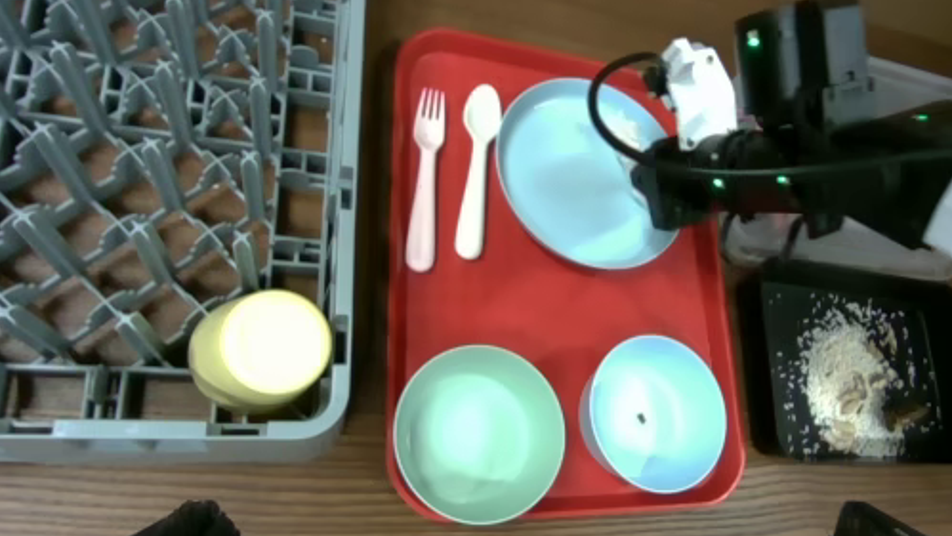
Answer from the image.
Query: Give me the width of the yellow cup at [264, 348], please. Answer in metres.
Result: I'd put it at 0.076m.
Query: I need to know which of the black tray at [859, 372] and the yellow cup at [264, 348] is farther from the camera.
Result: The black tray is the farther one.
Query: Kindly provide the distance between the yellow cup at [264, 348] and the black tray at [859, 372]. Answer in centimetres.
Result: Looks like 54.3cm.
